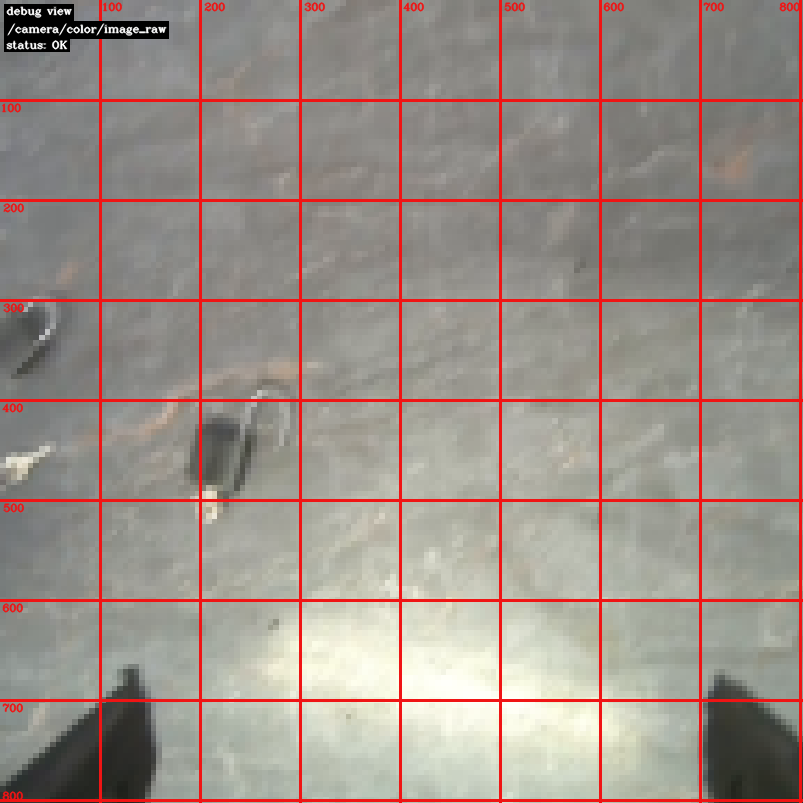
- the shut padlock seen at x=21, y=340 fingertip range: 37 centimetres
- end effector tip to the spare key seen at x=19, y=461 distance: 37 centimetres
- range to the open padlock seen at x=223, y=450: 31 centimetres
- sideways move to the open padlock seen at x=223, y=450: 11 centimetres to the left
